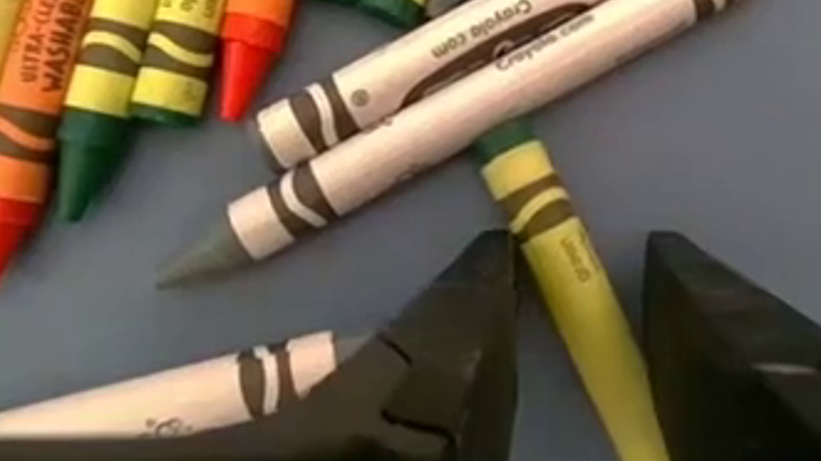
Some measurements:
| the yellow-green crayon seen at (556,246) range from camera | 0.105 m |
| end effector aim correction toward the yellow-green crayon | left: 0.005 m, up: 0.005 m |
